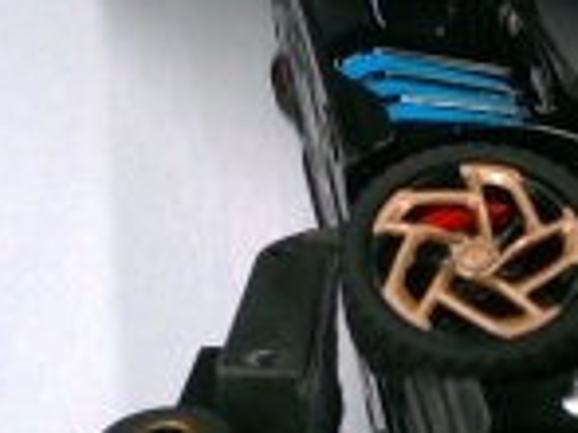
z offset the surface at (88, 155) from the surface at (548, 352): 11.6 cm
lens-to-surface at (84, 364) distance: 15.7 cm
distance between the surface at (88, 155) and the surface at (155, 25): 3.6 cm
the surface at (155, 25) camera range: 19.6 cm
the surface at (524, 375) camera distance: 6.4 cm
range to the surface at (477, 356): 6.5 cm
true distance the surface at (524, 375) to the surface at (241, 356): 2.4 cm
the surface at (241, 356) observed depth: 7.2 cm
